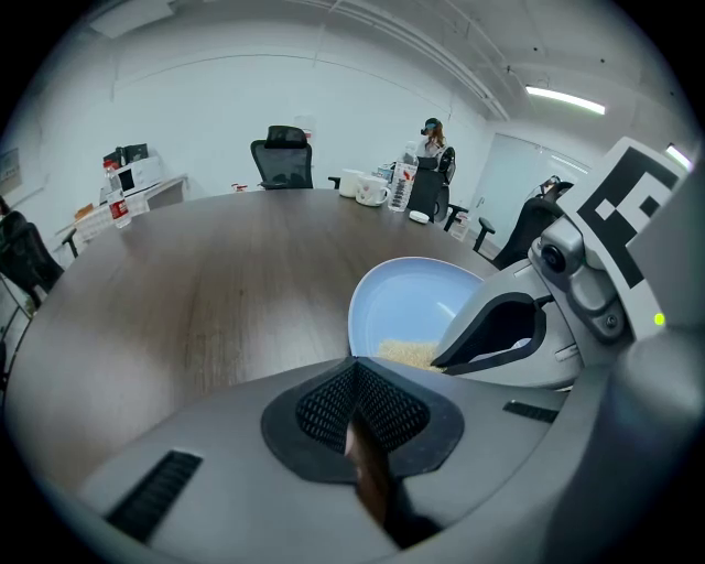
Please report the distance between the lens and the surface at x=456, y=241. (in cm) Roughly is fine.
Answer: 44
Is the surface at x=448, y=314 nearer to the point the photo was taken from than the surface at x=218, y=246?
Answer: Yes
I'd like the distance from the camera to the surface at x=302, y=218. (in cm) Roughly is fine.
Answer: 37
